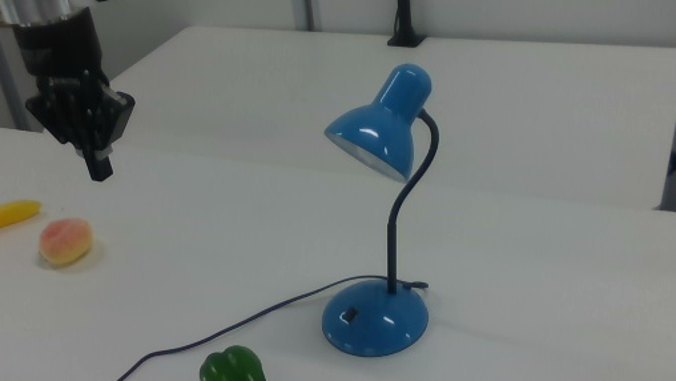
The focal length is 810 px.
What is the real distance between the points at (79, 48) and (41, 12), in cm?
4.9
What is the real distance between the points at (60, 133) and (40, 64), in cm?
9.5
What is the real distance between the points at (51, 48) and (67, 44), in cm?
1.5
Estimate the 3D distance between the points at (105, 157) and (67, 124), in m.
0.05
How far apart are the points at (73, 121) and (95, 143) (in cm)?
3.1
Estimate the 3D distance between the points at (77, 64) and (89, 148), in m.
0.10
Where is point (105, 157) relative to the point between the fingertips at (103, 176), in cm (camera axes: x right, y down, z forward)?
0.8, -1.9, -2.1
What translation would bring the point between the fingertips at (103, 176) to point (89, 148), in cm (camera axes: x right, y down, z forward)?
-0.6, -2.8, -3.2
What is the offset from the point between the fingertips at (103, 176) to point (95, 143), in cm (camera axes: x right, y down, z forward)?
0.1, -3.3, -3.8
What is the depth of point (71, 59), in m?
0.77
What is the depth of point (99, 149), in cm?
84.1
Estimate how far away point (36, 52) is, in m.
0.77
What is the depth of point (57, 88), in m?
0.81
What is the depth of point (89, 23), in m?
0.78
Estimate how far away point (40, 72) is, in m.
0.78
